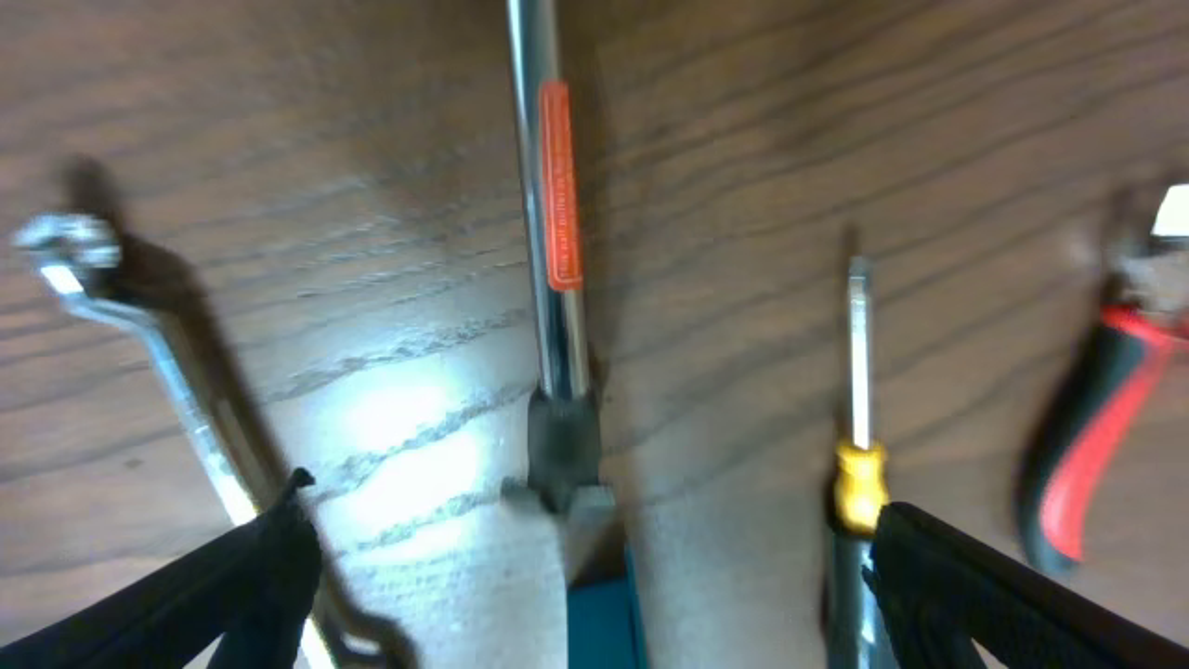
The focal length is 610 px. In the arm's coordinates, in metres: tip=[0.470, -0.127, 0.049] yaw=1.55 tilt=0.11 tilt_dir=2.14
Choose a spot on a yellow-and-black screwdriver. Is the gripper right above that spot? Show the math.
Yellow-and-black screwdriver: pixel (864, 630)
Spot straight below the gripper: (578, 478)
Offset right in the image ≈ 0.084 m
Offset up in the image ≈ -0.072 m
Image right, in the arm's axes = (cos(yaw), sin(yaw)) = (cos(1.55), sin(1.55)) = (0.021, 1.000)
Image up, in the arm's axes = (-sin(yaw), cos(yaw)) = (-1.000, 0.021)
Move = offset right · image right + offset up · image up = 0.084 · (0.021, 1.000) + (-0.072) · (-1.000, 0.021) = (0.074, 0.082) m
Target = tip + move = (0.470, -0.127) + (0.074, 0.082) = (0.544, -0.045) m
Length of the move = √(0.074² + 0.082²) = 0.110 m
Lined up (within 0.02 m)? 0.110 ≥ 0.02, so no
